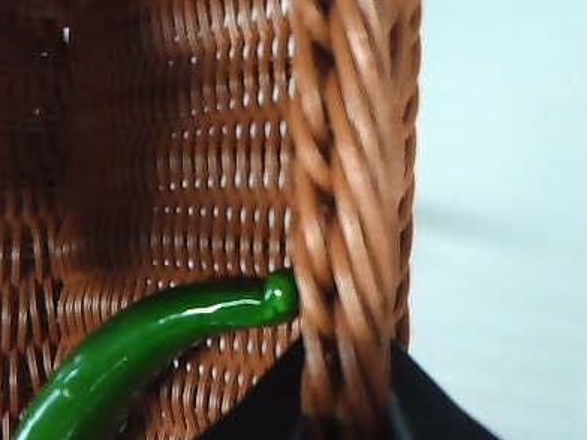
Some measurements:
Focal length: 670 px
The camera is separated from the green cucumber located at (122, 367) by 16 cm.
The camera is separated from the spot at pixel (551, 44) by 28 cm.
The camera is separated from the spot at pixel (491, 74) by 30 cm.
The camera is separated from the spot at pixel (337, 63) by 10 cm.
